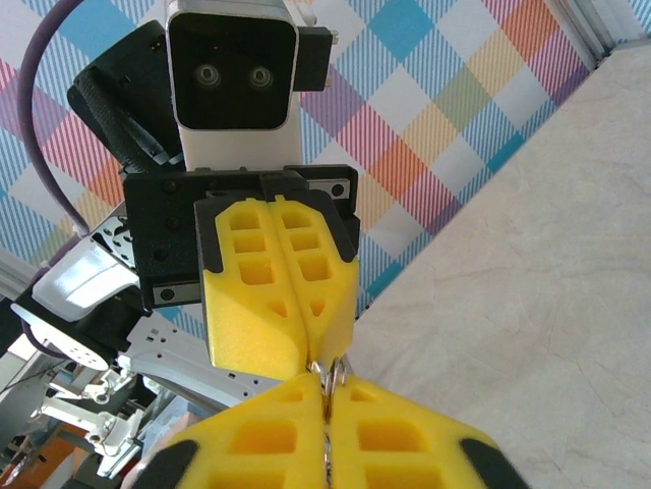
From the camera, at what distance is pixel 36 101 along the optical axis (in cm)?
62.2

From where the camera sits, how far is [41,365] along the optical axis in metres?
0.817

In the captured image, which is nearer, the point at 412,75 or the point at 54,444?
the point at 412,75

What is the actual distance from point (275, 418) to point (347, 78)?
700 mm

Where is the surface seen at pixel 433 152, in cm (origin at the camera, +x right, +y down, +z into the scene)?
(21.6, -17.9, 76.2)

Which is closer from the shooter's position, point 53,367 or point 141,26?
point 141,26

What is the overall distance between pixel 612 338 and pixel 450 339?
0.197 m

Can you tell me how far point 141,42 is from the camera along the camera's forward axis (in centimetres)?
19.5

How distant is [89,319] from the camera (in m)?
0.437

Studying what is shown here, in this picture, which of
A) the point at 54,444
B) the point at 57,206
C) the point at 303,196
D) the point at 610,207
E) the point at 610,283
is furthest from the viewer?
the point at 54,444

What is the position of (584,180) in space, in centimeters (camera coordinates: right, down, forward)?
(36.3, -9.0, 54.6)

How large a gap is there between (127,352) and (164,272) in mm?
337

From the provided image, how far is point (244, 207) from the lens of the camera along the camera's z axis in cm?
14.1

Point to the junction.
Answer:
(330, 373)

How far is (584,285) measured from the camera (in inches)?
17.56

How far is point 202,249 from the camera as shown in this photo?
0.409 ft

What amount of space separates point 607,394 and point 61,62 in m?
0.822

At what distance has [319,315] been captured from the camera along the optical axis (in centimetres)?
11.3
